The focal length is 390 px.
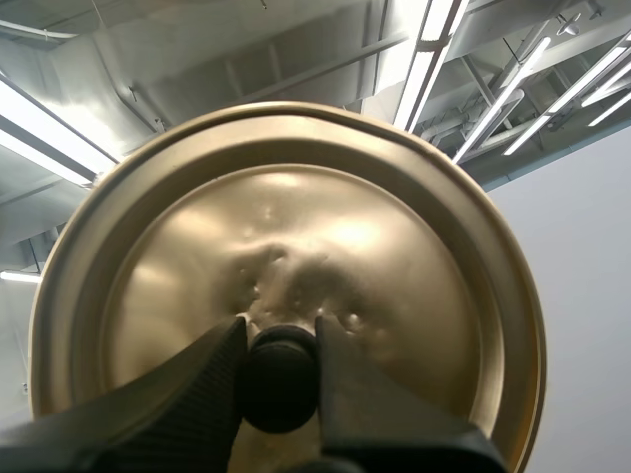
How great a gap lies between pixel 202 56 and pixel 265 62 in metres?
0.34

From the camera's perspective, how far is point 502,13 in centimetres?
246.8

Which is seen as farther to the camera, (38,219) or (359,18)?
(38,219)

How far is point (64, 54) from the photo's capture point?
1880 mm

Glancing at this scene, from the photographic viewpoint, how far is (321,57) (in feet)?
7.32

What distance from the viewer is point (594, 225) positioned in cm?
50.3

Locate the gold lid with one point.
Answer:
[296,226]

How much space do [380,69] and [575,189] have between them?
7.039 ft

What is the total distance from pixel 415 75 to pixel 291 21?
1.03 meters

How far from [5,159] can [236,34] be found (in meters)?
1.61

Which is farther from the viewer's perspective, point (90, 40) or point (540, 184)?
point (90, 40)

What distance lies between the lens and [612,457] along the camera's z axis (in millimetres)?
416

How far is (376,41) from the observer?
223.4 centimetres

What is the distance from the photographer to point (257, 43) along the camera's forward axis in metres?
2.05

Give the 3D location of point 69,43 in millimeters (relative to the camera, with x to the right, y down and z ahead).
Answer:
(-1165, -916, 1847)

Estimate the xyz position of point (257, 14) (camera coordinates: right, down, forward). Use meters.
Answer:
(-0.287, -1.103, 1.921)

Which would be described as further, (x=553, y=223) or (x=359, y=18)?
(x=359, y=18)

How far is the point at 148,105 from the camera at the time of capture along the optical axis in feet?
7.20
